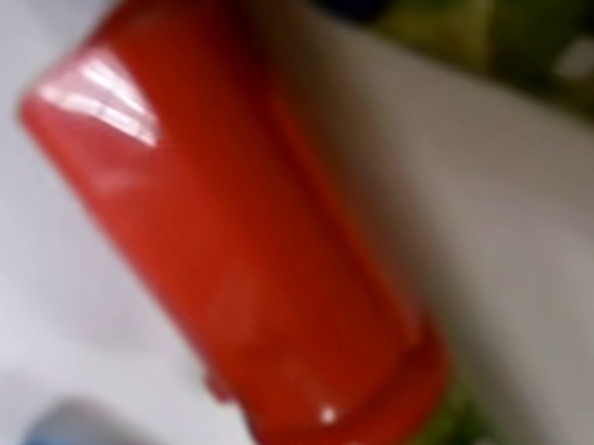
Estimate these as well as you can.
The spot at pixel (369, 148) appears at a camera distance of 2.5 in.
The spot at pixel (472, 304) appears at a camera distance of 2.8 in.
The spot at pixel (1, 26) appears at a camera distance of 2.1 in.
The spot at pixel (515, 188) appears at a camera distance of 2.6 in.
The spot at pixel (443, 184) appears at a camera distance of 2.5 in.
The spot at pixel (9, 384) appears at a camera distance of 2.7 in.
